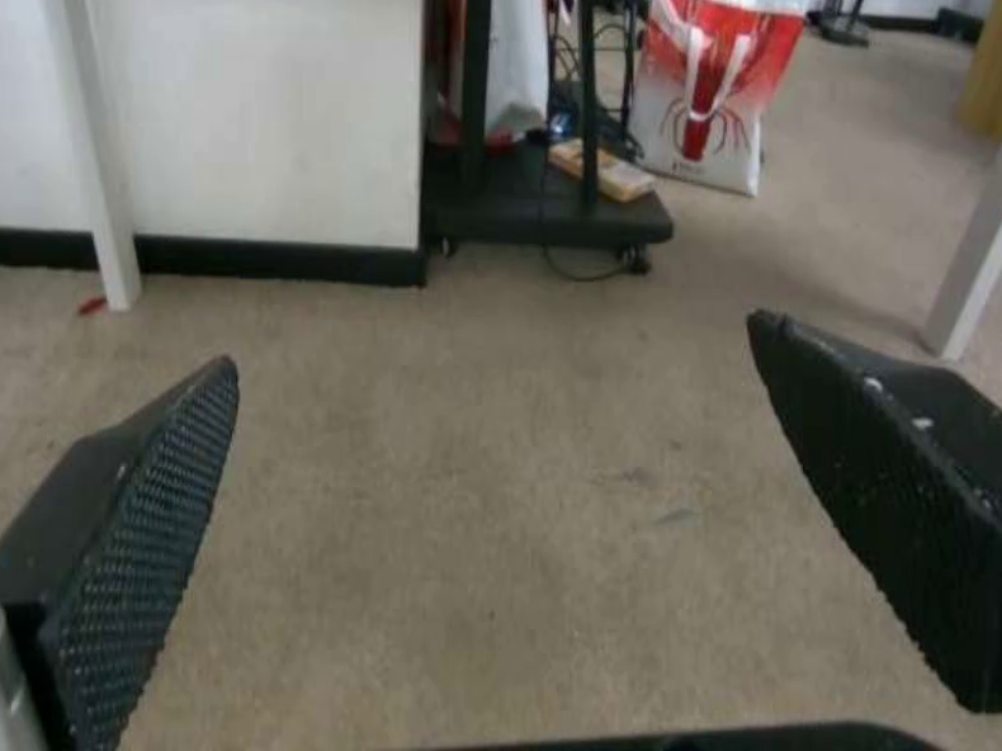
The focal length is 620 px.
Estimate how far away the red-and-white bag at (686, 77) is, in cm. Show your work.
True size ≈ 25.3 cm
Endpoints: (640, 65), (770, 99)
Size in the image = √((770 − 640)² + (99 − 65)²) = 134 px
Distance = focal length × true size / size in the image = 620 × 25.3 / 134 = 117.1 cm
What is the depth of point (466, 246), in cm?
105.3
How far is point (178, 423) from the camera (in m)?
0.096
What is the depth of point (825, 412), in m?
0.099
